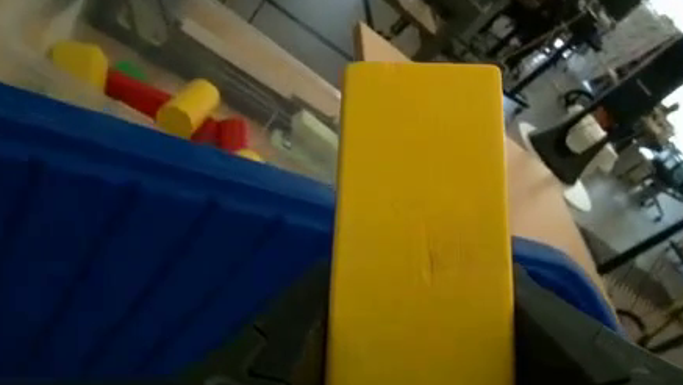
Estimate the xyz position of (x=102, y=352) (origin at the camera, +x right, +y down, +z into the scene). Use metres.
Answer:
(-0.141, 0.095, 0.301)

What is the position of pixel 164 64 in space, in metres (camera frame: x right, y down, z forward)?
(-0.174, -0.126, 0.505)

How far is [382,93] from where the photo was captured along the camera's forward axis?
0.300ft

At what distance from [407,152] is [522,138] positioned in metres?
1.72

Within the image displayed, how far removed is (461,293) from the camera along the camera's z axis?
0.264 ft

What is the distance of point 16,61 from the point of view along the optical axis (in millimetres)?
290

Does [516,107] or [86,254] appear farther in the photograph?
[516,107]

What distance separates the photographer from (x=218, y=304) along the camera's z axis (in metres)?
0.29

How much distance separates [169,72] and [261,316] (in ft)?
1.59

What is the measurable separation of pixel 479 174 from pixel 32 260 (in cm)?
20.7

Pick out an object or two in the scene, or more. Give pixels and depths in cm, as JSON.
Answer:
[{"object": "yellow block", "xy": [419, 230], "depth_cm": 8.4}]

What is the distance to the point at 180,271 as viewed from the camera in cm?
25.0

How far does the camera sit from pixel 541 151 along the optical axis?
1.72 metres

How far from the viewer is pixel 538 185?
1311mm

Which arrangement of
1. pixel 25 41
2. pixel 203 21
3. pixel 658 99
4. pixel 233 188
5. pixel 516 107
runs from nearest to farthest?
pixel 233 188, pixel 25 41, pixel 203 21, pixel 658 99, pixel 516 107

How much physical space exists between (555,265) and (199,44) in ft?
1.25

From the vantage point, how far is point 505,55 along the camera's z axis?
157.63 inches

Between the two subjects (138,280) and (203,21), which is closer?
(138,280)
